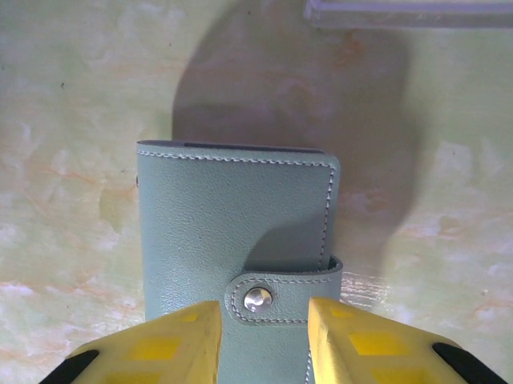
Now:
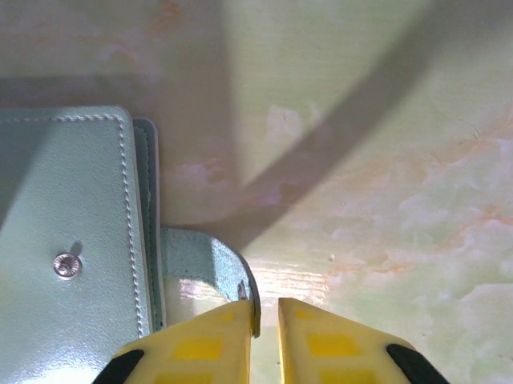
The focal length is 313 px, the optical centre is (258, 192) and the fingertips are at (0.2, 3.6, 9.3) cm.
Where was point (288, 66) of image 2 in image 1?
[466, 102]
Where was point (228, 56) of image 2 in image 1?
[404, 92]
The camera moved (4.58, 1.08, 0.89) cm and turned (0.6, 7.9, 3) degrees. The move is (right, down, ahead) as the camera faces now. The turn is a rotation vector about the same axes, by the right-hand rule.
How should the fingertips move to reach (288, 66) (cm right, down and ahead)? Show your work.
Match in image 1: (466, 102)
Lens distortion: small
Corrected for the turn = (466, 102) rotated by (-0.6, -7.9, -3) degrees = (404, 103)
Parallax in x = 404 - 288 = 116 px
Pixels from centre = 404 - 258 = 146 px
Depth = (focal length * move right - pixels from centre * move ahead) / parallax = (313 * 4.58 - 146 * 0.89) / 116 = (1433.54 - 129.94) / 116 = 1303.6 / 116 = 11.2 cm
Right of the camera = (x - centre x) * depth / focal length = (288 - 258) * 11.2 / 313 = 1.1 cm
Down from the camera = (y - centre y) * depth / focal length = (66 - 192) * 11.2 / 313 = -4.5 cm
From the fingertips = (right, down, depth) - fingertips = (1.1, -4.5, 11.2) - (0.2, 3.6, 9.3) = (0.9, -8.1, 1.9) cm
If I closed now, would that point be between the fingertips? no
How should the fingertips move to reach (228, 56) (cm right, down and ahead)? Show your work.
Match in image 1: (404, 92)
Lens distortion: small
Corrected for the turn = (404, 92) rotated by (-0.6, -7.9, -3) degrees = (349, 95)
Parallax in x = 349 - 228 = 121 px
Pixels from centre = 349 - 258 = 91 px
Depth = (focal length * move right - pixels from centre * move ahead) / parallax = (313 * 4.58 - 91 * 0.89) / 121 = (1433.54 - 80.99) / 121 = 1352.55 / 121 = 11.2 cm
Right of the camera = (x - centre x) * depth / focal length = (228 - 258) * 11.2 / 313 = -1.1 cm
Down from the camera = (y - centre y) * depth / focal length = (56 - 192) * 11.2 / 313 = -4.9 cm
From the fingertips = (right, down, depth) - fingertips = (-1.1, -4.9, 11.2) - (0.2, 3.6, 9.3) = (-1.3, -8.5, 1.9) cm
If I closed now, would that point be between the fingertips? no
